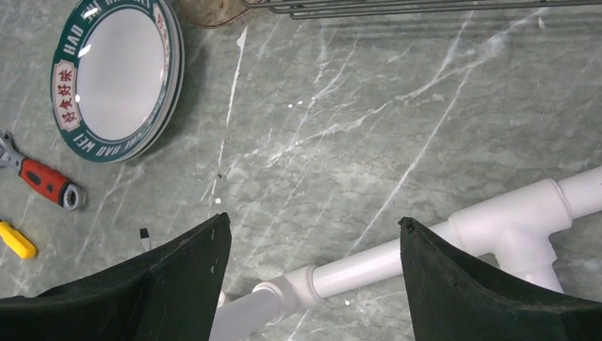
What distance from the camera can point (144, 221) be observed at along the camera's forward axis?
0.430 meters

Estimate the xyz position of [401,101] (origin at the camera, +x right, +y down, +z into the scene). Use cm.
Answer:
(8.1, -5.6, 29.5)

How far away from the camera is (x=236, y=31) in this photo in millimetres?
379

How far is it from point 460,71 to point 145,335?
0.886 feet

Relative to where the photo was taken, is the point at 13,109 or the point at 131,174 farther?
the point at 13,109

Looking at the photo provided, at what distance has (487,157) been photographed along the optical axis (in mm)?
261

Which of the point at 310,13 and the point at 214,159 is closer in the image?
the point at 310,13

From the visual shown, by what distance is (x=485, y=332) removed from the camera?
6.4cm

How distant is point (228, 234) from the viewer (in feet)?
0.490

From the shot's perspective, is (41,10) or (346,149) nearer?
(346,149)

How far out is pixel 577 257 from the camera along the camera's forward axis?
23.1 cm

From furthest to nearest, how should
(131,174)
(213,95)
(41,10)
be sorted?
(41,10), (131,174), (213,95)

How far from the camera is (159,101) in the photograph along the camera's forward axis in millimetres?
382

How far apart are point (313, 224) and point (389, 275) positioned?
8.5 centimetres

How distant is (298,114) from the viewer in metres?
0.340

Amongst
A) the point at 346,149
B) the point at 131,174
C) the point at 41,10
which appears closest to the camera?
the point at 346,149

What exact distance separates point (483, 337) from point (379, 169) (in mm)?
240

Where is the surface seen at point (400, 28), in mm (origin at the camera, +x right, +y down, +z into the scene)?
(81, -116, 298)

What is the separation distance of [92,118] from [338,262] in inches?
13.55

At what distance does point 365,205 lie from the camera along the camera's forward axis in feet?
0.999

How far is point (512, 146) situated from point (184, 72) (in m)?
0.331

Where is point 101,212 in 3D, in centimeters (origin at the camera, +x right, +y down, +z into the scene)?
(-24.2, 5.2, 46.7)

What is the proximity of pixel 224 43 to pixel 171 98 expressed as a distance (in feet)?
0.255
